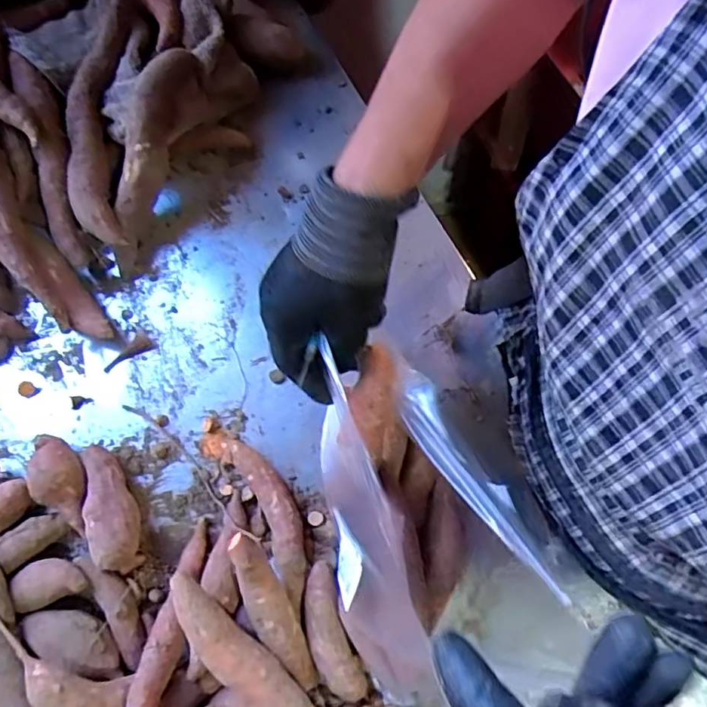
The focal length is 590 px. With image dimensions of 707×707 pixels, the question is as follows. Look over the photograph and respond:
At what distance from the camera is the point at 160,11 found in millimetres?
520

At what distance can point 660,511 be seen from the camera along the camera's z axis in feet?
0.879

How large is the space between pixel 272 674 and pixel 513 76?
407 millimetres

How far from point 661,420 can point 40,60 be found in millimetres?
549

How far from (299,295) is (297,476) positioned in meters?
0.191

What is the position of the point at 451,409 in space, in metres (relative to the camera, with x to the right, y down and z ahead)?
(0.080, 0.045, 0.485)

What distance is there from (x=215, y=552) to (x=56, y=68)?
17.01 inches

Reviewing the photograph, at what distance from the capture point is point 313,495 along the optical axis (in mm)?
470

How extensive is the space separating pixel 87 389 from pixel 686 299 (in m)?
0.449

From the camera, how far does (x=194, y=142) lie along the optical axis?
54.2 centimetres

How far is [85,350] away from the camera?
1.681ft

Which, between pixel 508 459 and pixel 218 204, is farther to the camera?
pixel 218 204

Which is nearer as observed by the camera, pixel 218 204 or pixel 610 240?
pixel 610 240

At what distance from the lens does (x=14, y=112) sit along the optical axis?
0.476 meters

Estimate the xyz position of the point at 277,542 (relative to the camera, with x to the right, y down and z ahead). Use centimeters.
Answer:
(-5.6, 13.8, 43.4)

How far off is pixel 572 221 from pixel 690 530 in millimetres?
141

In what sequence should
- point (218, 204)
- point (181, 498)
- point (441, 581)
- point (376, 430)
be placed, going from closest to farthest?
1. point (376, 430)
2. point (441, 581)
3. point (181, 498)
4. point (218, 204)

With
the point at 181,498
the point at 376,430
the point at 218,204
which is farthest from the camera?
the point at 218,204

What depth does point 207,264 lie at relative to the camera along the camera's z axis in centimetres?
53.1

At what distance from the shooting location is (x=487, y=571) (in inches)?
17.85

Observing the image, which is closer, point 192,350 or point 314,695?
point 314,695

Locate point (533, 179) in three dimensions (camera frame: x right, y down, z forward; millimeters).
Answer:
(84, -81, 277)

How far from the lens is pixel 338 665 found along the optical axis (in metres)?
0.404
